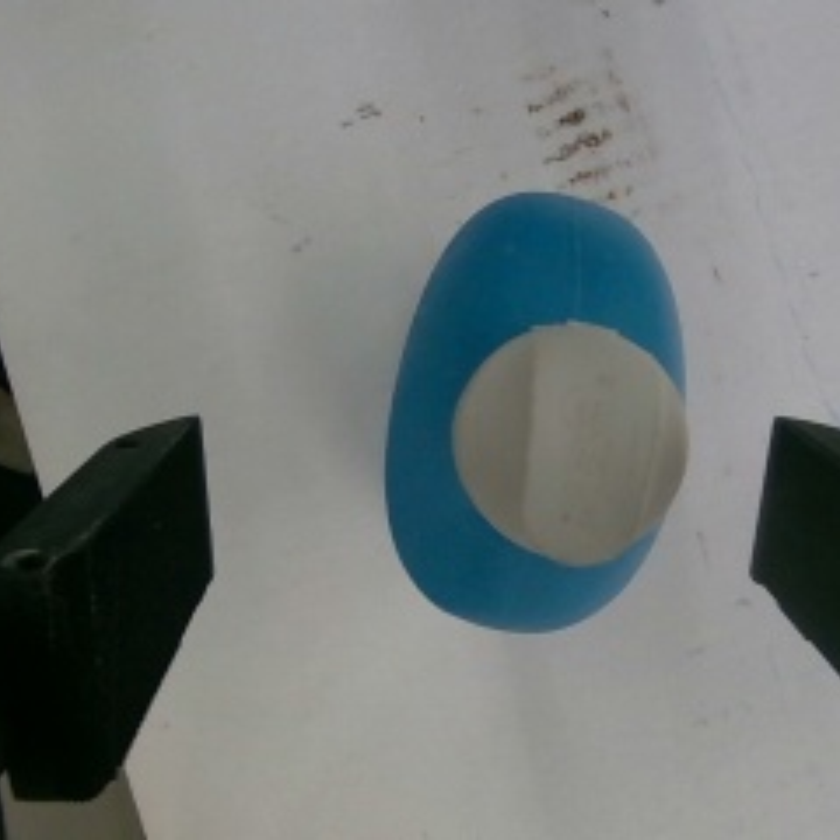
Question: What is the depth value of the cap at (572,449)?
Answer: 9.8 cm

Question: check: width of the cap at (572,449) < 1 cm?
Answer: No

